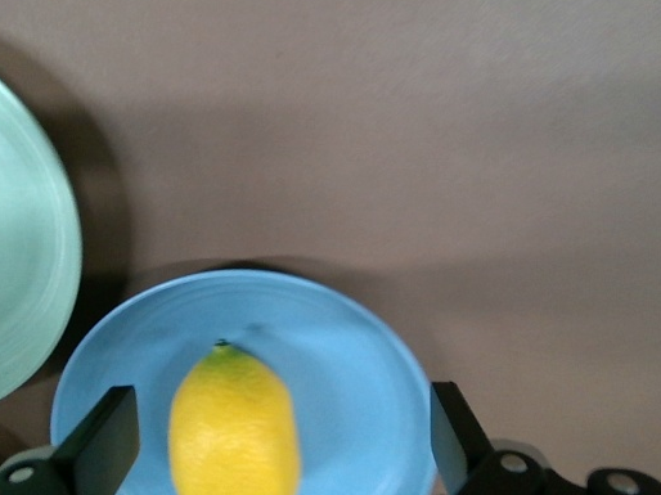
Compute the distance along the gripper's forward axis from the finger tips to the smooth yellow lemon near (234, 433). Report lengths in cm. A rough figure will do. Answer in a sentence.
In the gripper's forward direction, the gap from the tips to the smooth yellow lemon near (234, 433) measures 5 cm.
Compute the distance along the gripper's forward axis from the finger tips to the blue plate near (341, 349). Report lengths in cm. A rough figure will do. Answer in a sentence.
In the gripper's forward direction, the gap from the tips to the blue plate near (341, 349) measures 9 cm.
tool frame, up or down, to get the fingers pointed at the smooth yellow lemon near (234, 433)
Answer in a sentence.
For pointing at the smooth yellow lemon near (234, 433), the required vertical shift in gripper coordinates is down.
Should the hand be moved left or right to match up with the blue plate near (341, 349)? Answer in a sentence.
The blue plate near (341, 349) lies to the gripper's right.
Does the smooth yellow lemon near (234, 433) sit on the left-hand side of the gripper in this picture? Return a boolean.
True
